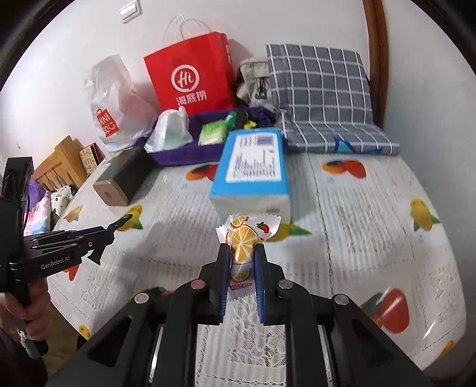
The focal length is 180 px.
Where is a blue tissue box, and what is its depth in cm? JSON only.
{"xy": [250, 183], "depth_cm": 20.4}
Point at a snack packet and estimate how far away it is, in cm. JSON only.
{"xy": [242, 231], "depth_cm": 12.3}
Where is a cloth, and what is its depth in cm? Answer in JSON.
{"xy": [319, 86], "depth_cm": 34.6}
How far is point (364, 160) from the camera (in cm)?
28.8
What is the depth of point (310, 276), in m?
0.17
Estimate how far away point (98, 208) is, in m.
0.32
